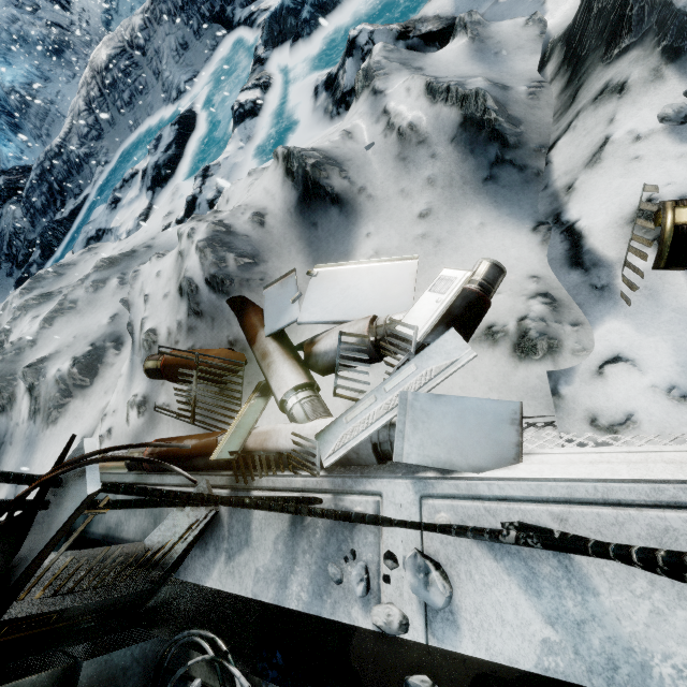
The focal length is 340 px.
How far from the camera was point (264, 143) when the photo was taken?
644 centimetres

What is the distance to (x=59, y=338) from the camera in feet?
18.0

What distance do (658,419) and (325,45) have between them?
8096 millimetres

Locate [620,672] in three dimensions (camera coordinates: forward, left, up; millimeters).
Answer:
(1055, -852, -1010)

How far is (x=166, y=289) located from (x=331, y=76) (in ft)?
13.8

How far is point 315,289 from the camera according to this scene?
248 cm

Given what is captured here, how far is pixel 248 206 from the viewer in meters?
3.57

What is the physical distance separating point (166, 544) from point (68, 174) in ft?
50.8

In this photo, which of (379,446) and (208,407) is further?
(208,407)

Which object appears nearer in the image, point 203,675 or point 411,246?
point 203,675

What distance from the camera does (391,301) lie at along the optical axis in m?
2.19

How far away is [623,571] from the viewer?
44.4 inches

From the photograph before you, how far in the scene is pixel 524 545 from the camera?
1226 millimetres

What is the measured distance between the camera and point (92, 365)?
482 centimetres

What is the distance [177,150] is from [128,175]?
202 cm

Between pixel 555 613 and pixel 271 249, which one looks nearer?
pixel 555 613

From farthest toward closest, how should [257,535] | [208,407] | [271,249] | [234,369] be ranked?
[271,249] > [208,407] > [234,369] > [257,535]

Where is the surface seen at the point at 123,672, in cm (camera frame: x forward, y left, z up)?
(187, 120, -179)

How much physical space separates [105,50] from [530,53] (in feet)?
49.5

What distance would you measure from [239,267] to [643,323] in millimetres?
2893

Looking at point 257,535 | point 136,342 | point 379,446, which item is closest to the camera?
point 379,446

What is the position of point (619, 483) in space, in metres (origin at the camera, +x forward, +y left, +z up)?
(1.21, -0.97, -0.49)

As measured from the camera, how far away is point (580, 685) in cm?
109
